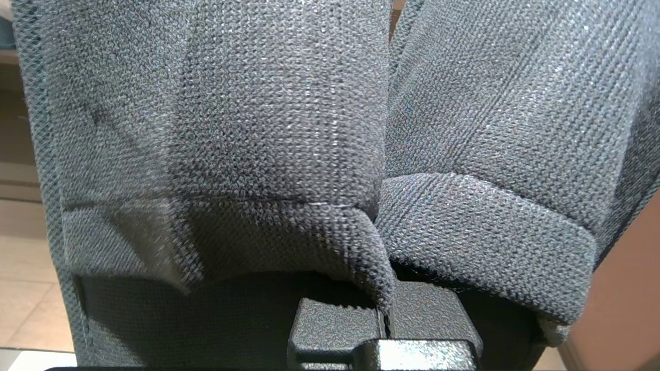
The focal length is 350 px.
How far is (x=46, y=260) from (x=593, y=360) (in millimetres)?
1254

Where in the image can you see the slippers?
[290, 127]

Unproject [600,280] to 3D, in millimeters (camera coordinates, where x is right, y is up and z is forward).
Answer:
(557, -197, 695)

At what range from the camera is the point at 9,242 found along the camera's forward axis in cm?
87.9

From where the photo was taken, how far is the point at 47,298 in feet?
2.536

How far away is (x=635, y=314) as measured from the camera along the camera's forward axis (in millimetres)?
611

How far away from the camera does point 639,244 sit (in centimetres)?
61.5

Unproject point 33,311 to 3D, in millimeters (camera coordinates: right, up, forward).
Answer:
(-641, -274, 749)

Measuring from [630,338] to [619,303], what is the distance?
0.061 meters

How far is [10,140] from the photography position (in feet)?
3.534

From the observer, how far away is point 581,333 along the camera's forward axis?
0.731m

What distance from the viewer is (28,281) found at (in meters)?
0.800

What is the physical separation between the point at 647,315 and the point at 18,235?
4.585ft

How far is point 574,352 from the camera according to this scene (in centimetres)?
73.7

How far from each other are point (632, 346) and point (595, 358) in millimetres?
101
